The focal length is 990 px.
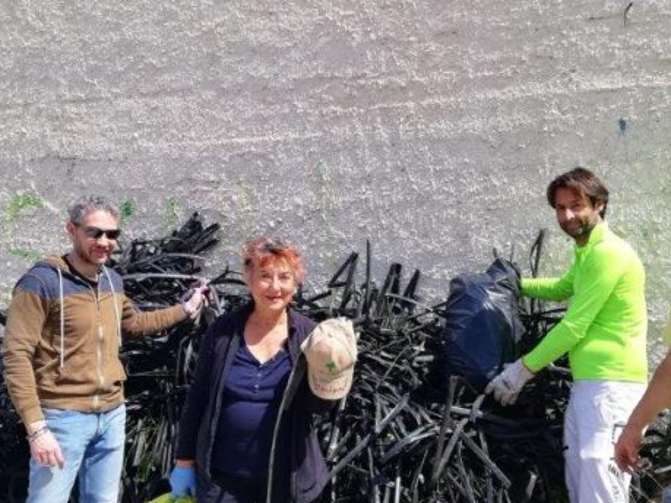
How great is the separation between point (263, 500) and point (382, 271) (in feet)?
6.66

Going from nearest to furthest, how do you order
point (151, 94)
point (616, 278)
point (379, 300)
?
1. point (616, 278)
2. point (379, 300)
3. point (151, 94)

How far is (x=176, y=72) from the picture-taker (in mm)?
6340

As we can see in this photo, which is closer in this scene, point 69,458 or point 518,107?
point 69,458

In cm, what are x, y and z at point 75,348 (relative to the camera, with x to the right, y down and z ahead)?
(-115, 43, 441)

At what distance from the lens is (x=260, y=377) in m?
3.92

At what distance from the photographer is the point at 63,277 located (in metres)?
4.49

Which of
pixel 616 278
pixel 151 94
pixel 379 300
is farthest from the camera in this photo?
pixel 151 94

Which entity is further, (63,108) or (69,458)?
(63,108)

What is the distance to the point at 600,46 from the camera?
519cm

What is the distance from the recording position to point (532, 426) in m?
4.53

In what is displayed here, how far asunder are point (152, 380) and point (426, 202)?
179cm

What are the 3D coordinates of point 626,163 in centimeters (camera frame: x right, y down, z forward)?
(152, -46, 512)

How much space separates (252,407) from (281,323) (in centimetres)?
37

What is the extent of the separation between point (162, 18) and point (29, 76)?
1.08 m

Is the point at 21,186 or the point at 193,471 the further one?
the point at 21,186

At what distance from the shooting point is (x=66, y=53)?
21.9 feet

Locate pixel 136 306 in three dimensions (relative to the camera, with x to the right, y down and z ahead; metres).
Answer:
(-1.09, 0.30, 5.50)

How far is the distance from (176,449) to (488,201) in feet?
7.24

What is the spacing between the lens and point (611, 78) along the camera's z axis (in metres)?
5.15

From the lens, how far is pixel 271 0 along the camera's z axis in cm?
608

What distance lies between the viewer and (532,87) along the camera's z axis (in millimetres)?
5357

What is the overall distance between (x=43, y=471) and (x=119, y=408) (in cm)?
45
